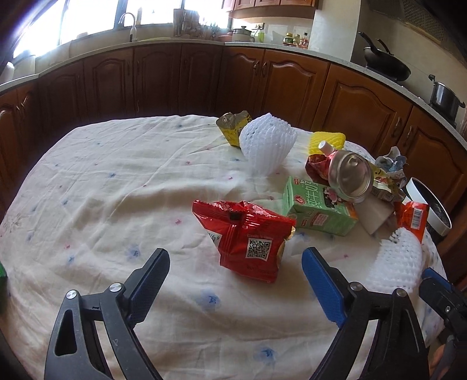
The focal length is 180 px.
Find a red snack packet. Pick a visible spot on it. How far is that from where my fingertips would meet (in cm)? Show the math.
Where the fingertips would meet: pixel (234, 247), depth ~ 13.1 cm
Red snack packet: pixel (248, 237), depth ~ 12.3 cm
Forward = object depth - fingertip depth = 12.3 - 13.1 = -0.8 cm
Right of the fingertips ~ 0.9 cm
Down from the fingertips ~ -0.9 cm
Straight-line distance = sqrt(forward**2 + right**2 + down**2) = sqrt((-0.8)**2 + 0.9**2 + (-0.9)**2) = 1.5 cm
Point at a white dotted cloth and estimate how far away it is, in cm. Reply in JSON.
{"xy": [117, 187], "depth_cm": 19.5}
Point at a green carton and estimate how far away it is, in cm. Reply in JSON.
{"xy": [316, 210], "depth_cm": 17.6}
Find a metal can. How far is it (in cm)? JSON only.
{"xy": [350, 174], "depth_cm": 16.7}
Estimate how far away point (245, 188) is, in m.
0.229
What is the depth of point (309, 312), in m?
0.123
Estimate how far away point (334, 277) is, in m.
0.078
